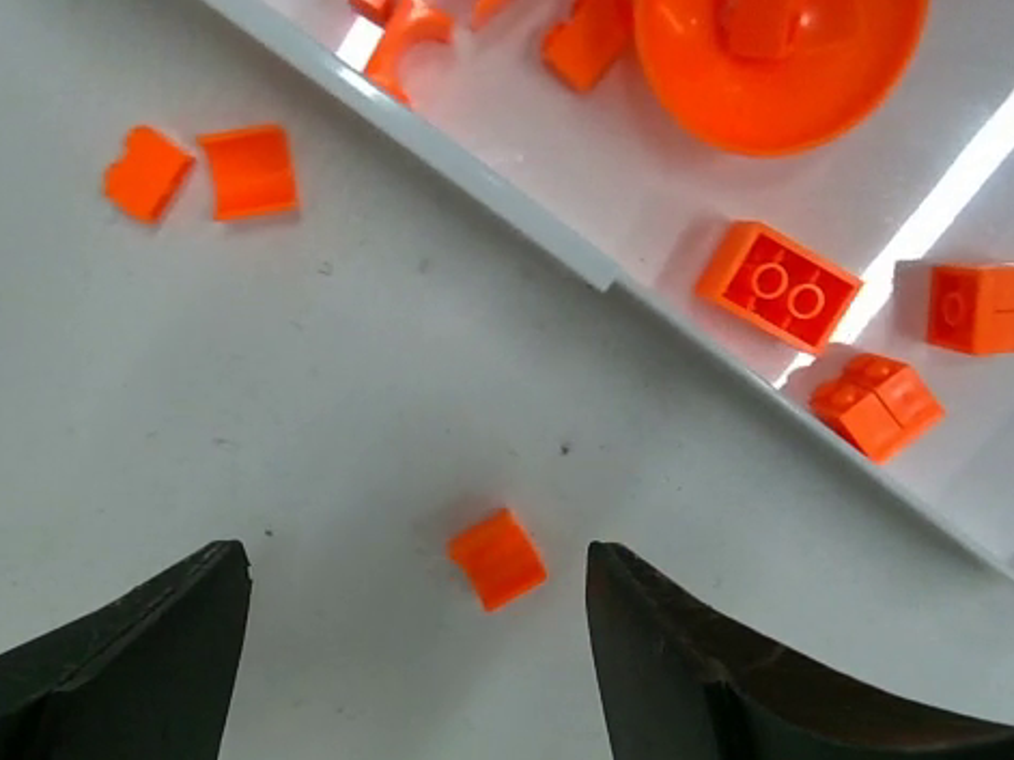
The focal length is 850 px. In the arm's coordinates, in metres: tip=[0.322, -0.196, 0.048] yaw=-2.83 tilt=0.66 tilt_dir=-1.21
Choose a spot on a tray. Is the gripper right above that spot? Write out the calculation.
Tray: pixel (502, 192)
Going straight down, the gripper lands at: (422, 505)
Error right in the image ≈ 0.016 m
Error up in the image ≈ 0.061 m
Image right, in the arm's axes = (cos(yaw), sin(yaw)) = (cos(-2.83), sin(-2.83)) = (-0.952, -0.307)
Image up, in the arm's axes = (-sin(yaw), cos(yaw)) = (0.307, -0.952)
Move = error right * image right + error up * image up = 0.016 * (-0.952, -0.307) + 0.061 * (0.307, -0.952) = (0.003, -0.063) m
Goal = tip + move = (0.322, -0.196) + (0.003, -0.063) = (0.325, -0.259) m
Distance to move = sqrt(0.003^2 + (-0.063)^2) = 0.063 m
Lined up (within 0.02 m)? 0.063 >= 0.02, so no
